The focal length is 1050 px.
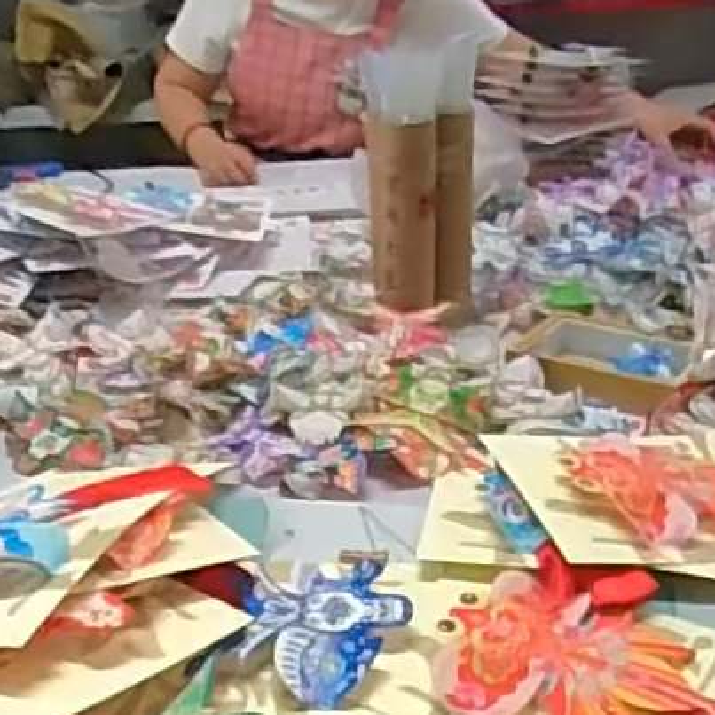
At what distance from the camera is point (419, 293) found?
3.710 ft

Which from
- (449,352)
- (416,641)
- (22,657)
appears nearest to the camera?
(22,657)

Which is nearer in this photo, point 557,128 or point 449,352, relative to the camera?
point 449,352

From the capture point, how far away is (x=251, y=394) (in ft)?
3.17

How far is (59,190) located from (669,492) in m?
0.88

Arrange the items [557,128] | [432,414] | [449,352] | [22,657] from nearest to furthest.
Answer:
[22,657], [432,414], [449,352], [557,128]

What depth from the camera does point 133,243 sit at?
128.2 cm

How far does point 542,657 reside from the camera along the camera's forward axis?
0.64 metres

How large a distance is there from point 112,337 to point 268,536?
17.12 inches

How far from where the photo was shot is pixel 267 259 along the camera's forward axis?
1391 millimetres

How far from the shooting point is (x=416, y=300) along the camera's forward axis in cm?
113.2

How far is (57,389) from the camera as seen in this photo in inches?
40.24

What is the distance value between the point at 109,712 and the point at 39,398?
0.45 meters

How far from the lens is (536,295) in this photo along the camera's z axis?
3.964 feet

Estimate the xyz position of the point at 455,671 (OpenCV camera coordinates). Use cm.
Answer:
(5.9, 18.9, 62.7)

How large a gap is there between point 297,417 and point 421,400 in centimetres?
11.0

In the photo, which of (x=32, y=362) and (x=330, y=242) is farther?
(x=330, y=242)

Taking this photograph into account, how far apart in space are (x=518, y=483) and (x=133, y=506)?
280 mm

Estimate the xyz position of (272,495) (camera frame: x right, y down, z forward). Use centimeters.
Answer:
(-7.0, 11.3, 85.6)

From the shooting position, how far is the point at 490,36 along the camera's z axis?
200.6 cm

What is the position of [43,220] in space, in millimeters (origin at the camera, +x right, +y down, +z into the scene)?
(-374, -163, 1257)

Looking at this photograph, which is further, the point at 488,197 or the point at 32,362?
the point at 488,197

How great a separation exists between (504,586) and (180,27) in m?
1.57
